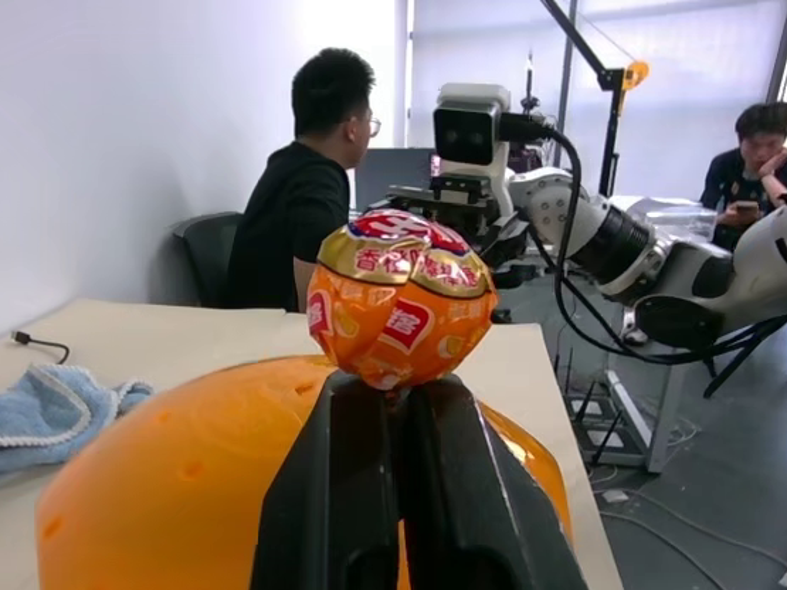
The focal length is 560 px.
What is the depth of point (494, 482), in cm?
6.4
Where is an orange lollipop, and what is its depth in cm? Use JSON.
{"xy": [400, 291], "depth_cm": 7.5}
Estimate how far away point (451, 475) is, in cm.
6.4
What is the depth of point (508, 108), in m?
0.357
